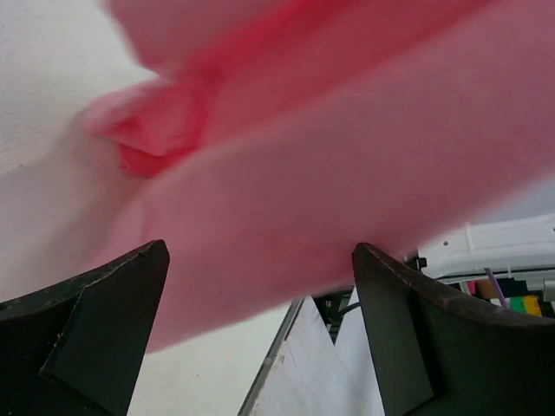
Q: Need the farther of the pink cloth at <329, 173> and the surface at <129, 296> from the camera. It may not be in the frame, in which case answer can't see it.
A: the pink cloth at <329, 173>
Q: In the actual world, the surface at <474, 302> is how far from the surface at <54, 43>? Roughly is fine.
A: approximately 32 cm
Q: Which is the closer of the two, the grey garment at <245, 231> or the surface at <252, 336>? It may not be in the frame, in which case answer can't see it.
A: can't see it
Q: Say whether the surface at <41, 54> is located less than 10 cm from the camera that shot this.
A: no
